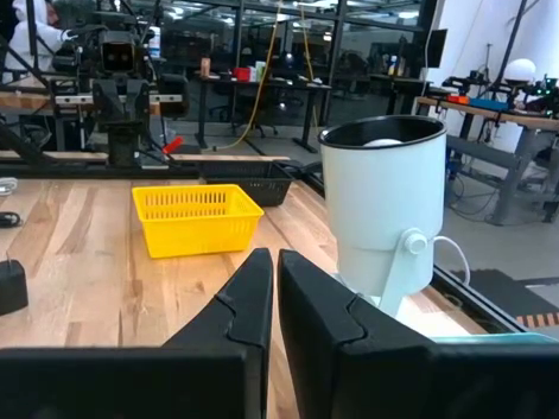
From the wrist camera's view, which side of the plug at [2, 274] faces away from the gripper: right or left? left
To push the cylinder at [382, 152] off the farther of the photo's left and right edges, which side of it do I poke, left or right? right
If someone said the cylinder at [382, 152] is to the right of the plug at [2, 274] in this photo, would they be wrong? no
